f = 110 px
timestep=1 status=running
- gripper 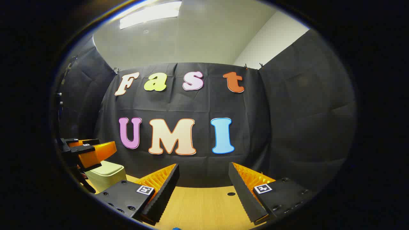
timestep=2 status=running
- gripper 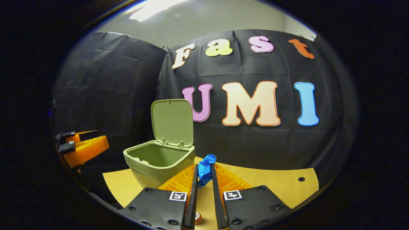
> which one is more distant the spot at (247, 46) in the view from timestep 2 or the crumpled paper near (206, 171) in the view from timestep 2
The spot at (247, 46) in the view from timestep 2.
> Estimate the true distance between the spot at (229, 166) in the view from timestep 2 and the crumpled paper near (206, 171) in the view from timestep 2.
Approximately 25.1 in.
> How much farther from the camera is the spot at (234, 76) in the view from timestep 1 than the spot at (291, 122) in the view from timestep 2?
20.2 in.
